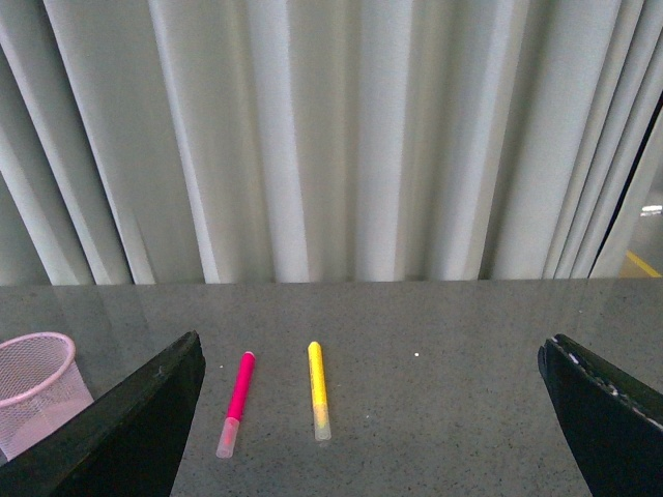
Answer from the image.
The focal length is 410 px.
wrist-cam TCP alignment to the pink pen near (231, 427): Left: 110 mm, then down: 289 mm
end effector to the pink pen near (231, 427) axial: 194 mm
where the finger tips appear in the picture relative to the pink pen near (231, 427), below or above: Above
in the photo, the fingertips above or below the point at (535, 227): Below
